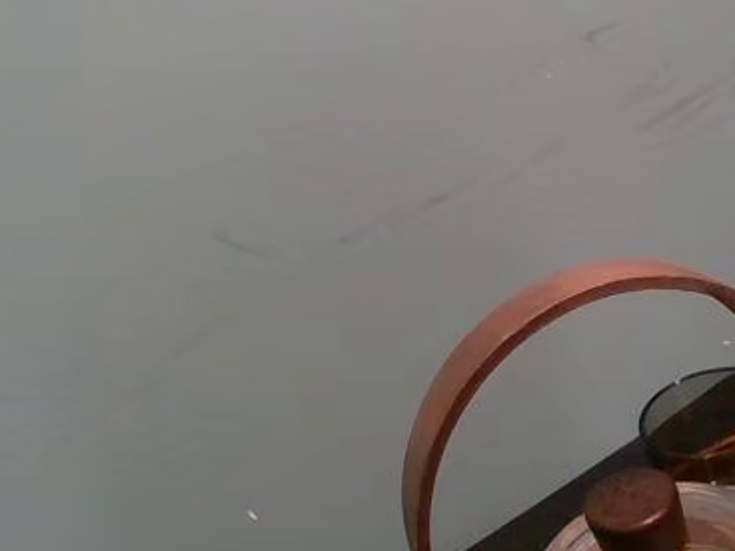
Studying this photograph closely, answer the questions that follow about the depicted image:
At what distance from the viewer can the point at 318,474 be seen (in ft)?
1.397

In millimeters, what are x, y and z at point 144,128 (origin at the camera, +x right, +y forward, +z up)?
(-99, 368, 67)

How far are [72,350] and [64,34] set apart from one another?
0.142 metres

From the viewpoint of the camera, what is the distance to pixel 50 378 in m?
0.388

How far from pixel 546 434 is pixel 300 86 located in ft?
0.761

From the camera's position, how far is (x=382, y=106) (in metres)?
0.385

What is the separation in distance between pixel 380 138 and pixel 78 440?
200 mm

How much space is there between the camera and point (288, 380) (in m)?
0.410

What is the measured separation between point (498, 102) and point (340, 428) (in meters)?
0.186

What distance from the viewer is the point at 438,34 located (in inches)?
15.04

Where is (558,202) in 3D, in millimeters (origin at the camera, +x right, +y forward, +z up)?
(102, 416, 39)

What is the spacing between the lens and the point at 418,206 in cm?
40.1

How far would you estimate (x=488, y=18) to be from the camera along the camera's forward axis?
1.264 feet

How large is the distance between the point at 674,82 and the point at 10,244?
0.340 m

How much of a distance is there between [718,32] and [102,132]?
32.3cm

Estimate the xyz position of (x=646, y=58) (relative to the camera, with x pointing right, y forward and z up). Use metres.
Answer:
(0.151, 0.407, 0.117)

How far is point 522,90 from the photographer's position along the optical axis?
397 millimetres

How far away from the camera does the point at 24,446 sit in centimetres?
39.3

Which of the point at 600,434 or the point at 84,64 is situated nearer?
the point at 84,64
